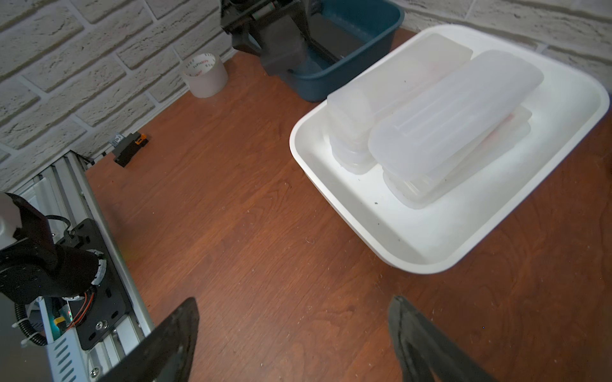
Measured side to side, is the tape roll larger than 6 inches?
No.
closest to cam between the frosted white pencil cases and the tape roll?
The closer one is the frosted white pencil cases.
